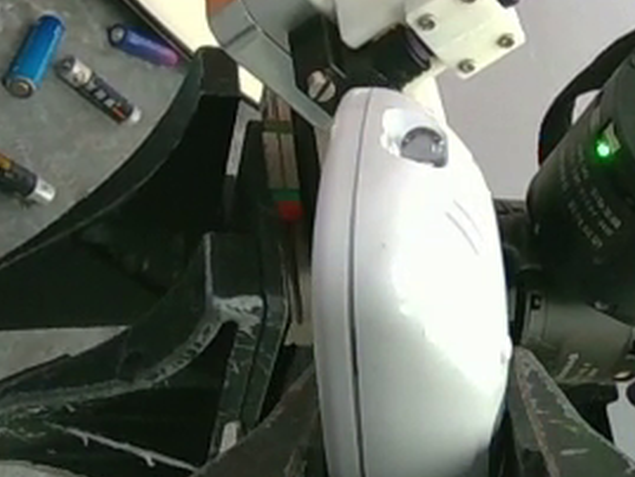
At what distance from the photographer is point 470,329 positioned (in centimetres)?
8.8

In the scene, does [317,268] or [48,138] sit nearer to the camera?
[317,268]

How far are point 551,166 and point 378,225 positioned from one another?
0.496ft

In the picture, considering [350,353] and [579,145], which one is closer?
[350,353]

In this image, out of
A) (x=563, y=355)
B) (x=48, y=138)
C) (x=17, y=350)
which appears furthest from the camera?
(x=48, y=138)

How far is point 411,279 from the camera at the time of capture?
86 millimetres

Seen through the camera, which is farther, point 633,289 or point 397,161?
point 633,289

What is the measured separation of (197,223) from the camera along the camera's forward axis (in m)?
0.269

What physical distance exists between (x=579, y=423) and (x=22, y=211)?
0.903ft

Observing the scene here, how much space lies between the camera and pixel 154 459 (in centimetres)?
26.5

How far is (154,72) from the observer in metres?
0.464

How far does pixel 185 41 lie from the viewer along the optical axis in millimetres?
468

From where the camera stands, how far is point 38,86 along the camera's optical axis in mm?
360

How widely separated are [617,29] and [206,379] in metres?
0.651

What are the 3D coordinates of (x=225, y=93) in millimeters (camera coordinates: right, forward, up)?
(-23, 242, 37)

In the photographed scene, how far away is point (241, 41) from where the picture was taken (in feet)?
0.600

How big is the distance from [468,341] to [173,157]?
174 millimetres

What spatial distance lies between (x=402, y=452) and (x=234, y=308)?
0.115 meters

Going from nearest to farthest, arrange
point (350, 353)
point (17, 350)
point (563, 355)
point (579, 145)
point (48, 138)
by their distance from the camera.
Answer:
point (350, 353)
point (579, 145)
point (563, 355)
point (17, 350)
point (48, 138)

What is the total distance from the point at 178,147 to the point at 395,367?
0.565 ft

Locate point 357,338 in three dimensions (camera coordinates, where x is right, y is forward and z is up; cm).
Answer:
(0.4, 8.6, -0.9)

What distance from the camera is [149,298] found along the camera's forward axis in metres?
0.290

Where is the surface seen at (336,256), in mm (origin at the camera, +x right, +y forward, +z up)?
(2, 87, -2)
